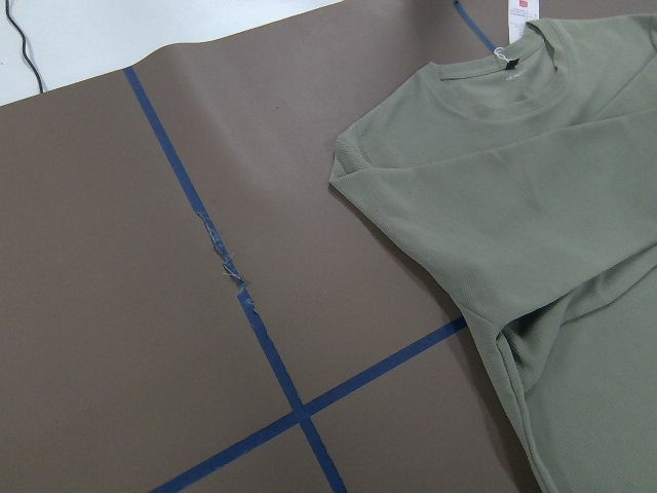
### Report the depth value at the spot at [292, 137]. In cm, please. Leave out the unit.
49.0

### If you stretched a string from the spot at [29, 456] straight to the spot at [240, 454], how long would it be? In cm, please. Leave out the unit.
15.3

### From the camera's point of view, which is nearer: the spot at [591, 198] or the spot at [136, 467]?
spot at [136, 467]

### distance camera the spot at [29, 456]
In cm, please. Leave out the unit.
34.7

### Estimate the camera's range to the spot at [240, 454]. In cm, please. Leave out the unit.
36.0

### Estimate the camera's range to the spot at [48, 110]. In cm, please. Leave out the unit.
47.6

